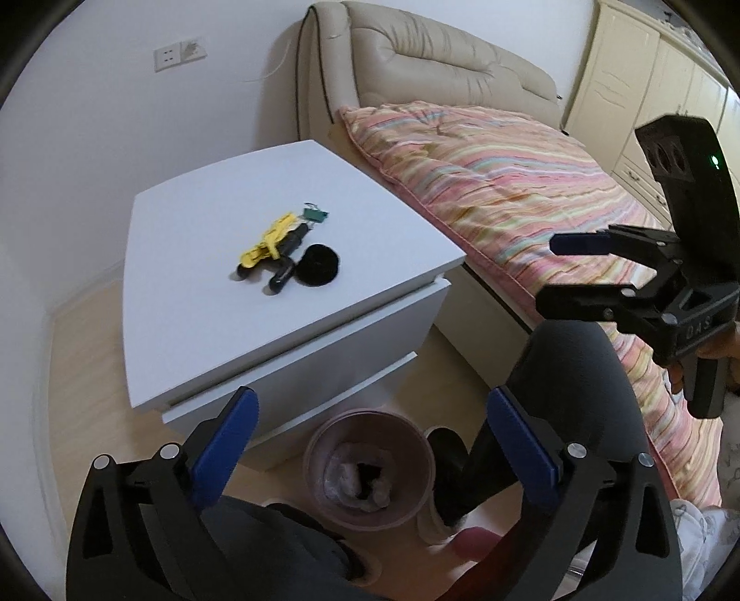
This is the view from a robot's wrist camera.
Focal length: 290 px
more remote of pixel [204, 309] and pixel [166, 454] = pixel [204, 309]
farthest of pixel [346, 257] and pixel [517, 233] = pixel [517, 233]
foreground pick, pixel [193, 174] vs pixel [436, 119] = pixel [193, 174]
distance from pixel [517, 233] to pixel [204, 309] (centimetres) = 49.9
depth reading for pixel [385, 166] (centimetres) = 62.7
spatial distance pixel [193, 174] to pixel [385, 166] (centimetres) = 44.1
